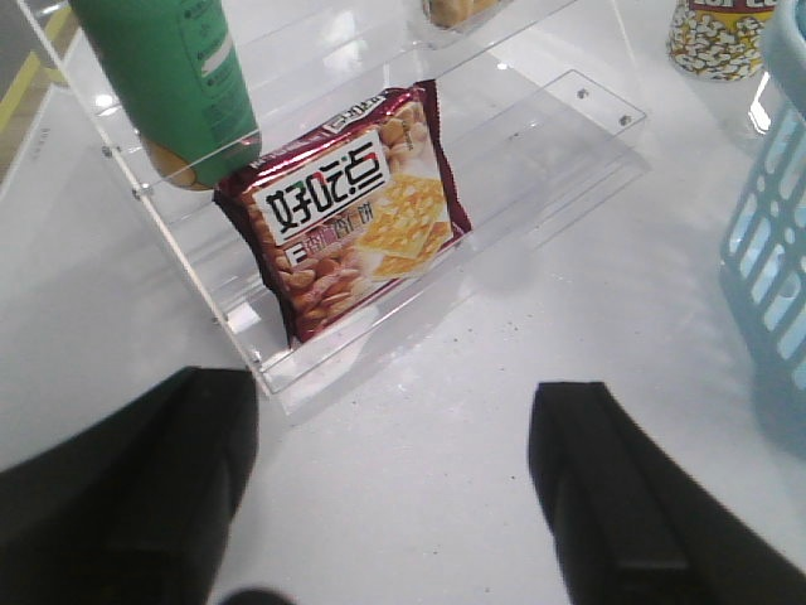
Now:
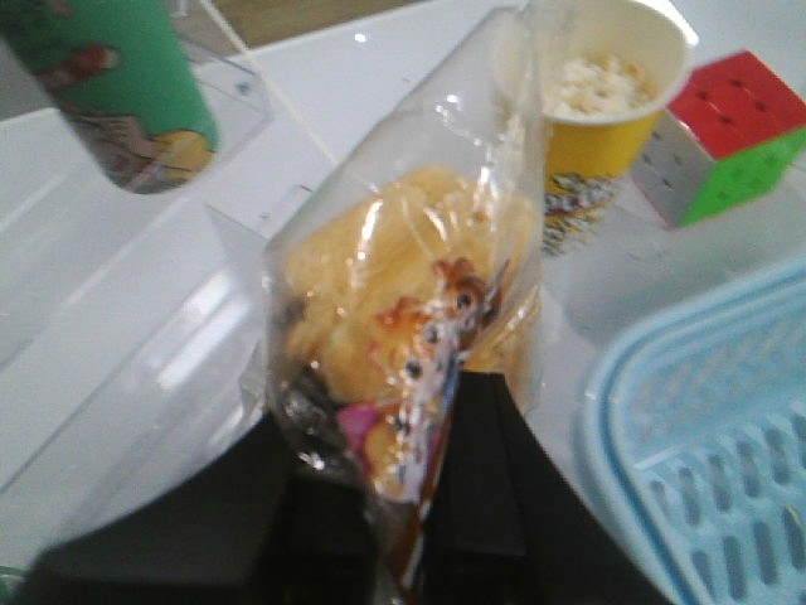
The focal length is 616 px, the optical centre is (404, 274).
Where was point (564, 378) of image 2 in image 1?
[704, 161]
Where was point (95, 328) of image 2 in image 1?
[287, 55]
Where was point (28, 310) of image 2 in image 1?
[235, 35]
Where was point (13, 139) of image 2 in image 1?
out of view
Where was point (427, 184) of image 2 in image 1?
out of view
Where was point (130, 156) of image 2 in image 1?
out of view
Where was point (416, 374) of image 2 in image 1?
out of view
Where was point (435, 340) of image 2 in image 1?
out of view
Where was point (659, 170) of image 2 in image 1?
out of view
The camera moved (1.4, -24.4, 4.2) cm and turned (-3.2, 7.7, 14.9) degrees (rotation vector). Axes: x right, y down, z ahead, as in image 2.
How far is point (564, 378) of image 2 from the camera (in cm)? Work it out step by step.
Match in image 1: (704, 161)
Lens distortion: small
Corrected for the turn = (704, 161) rotated by (3.2, -7.7, -14.9) degrees = (571, 71)
Disparity in y = 71 - 378 = -307 px
Pixels from centre = 71 - 274 = -203 px
Depth = (focal length * move down - pixels from centre * move ahead) / disparity = (616 * (-24.4) - (-203) * 4.2) / (-307) = (-15030.4 - (-852.6)) / (-307) = -14177.8 / (-307) = 46.2 cm
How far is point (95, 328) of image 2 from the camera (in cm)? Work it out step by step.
Match in image 1: (287, 55)
Lens distortion: small
Corrected for the turn = (287, 55) rotated by (3.2, -7.7, -14.9) degrees = (134, 57)
Disparity in y = 57 - 328 = -271 px
Pixels from centre = 57 - 274 = -217 px
Depth = (focal length * move down - pixels from centre * move ahead) / disparity = (616 * (-24.4) - (-217) * 4.2) / (-271) = (-15030.4 - (-911.4)) / (-271) = -14119 / (-271) = 52.1 cm
